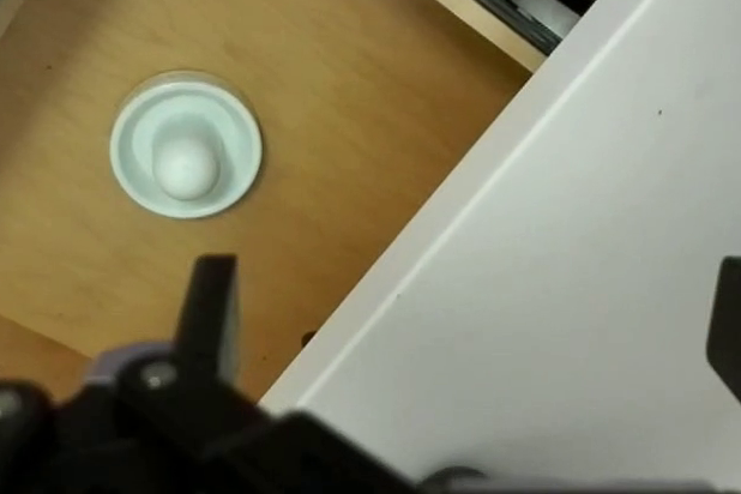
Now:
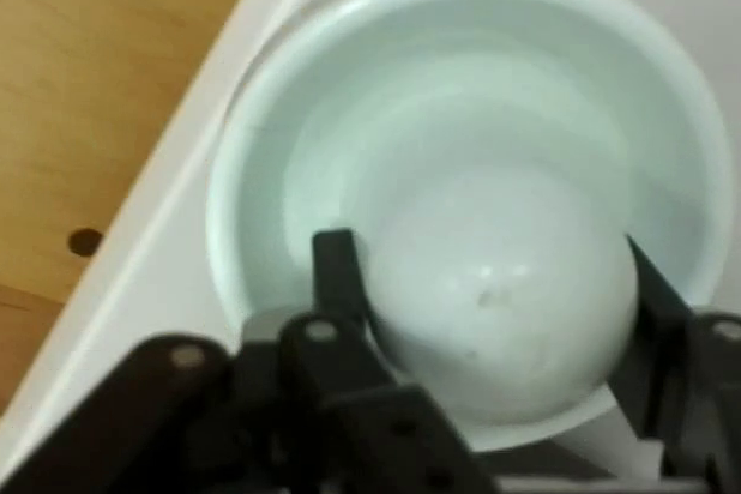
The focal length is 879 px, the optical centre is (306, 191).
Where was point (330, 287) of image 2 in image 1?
on the gripper
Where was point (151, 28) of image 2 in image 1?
[300, 232]
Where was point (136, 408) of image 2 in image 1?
on the gripper
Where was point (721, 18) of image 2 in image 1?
[650, 279]
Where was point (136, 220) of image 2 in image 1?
[315, 355]
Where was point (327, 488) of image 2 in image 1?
on the gripper
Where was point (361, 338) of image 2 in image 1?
on the gripper
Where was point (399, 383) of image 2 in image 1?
on the gripper
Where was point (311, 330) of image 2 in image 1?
on the gripper
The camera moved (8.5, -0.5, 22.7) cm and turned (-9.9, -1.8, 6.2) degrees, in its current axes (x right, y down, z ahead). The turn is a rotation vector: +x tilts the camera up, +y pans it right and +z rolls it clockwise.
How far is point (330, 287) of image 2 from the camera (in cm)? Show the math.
In image 1: it moves with the camera, so can't triangulate
Depth ≈ 14.3 cm
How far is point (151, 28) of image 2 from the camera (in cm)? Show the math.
In image 1: (300, 232)
Lens distortion: small
Corrected for the turn = (300, 232) rotated by (9.9, 1.8, -6.2) degrees = (324, 79)
Disparity in x = 324 − 151 = 173 px
Pixels from centre = 324 − 306 = 18 px
Depth = (focal length × move right − pixels from centre × move ahead) / disparity = (879 × 8.5 − 18 × 22.7) / 173 = (7471.5 − 408.6) / 173 = 7062.9 / 173 = 40.8 cm
